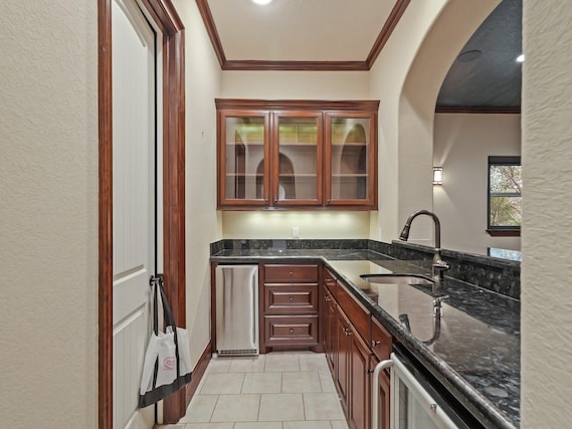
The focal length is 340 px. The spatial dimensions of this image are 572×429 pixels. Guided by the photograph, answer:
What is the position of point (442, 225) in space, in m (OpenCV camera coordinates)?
(2.32, 0.16, 5.00)

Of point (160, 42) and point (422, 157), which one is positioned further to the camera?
point (422, 157)

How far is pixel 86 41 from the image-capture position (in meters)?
1.08

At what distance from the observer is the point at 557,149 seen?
37cm

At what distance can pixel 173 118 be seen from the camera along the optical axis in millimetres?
2082

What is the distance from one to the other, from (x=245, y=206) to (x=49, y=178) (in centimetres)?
254

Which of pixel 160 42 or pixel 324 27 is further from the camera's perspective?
pixel 324 27

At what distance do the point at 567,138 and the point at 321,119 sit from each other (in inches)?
127

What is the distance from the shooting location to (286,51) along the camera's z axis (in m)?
3.39

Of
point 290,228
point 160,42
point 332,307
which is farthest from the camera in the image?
point 290,228

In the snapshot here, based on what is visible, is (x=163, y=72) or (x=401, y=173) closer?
(x=163, y=72)

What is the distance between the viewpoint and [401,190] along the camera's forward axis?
9.29 ft

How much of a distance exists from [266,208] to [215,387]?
1.66m

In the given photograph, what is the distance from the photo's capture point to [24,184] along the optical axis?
83cm

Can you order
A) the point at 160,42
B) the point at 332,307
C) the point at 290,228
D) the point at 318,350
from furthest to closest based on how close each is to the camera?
the point at 290,228
the point at 318,350
the point at 332,307
the point at 160,42

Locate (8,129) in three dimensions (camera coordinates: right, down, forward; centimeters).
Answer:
(-63, -19, 78)

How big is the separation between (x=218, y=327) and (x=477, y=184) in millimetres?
4188

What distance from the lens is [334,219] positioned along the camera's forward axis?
380cm

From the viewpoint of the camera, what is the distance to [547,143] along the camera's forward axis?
386mm

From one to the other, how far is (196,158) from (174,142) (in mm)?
508

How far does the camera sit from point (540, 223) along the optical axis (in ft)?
1.30

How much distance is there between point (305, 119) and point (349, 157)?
0.60 metres

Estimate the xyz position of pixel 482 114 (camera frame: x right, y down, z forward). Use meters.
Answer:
(2.90, -1.49, 4.99)
